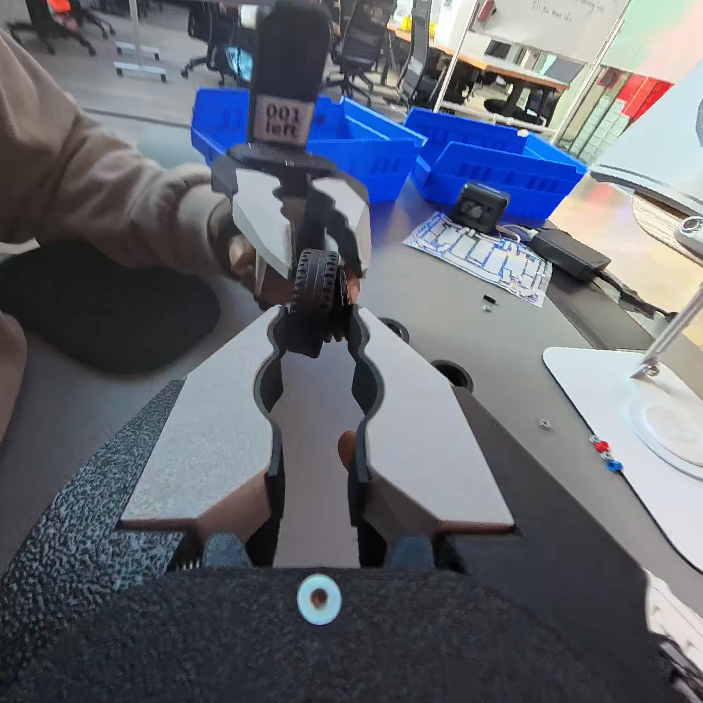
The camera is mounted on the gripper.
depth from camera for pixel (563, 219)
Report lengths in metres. Approx. 2.979 metres.
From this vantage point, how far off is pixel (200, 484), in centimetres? Approx. 6.7 centimetres.
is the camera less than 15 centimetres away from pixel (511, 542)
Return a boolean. True
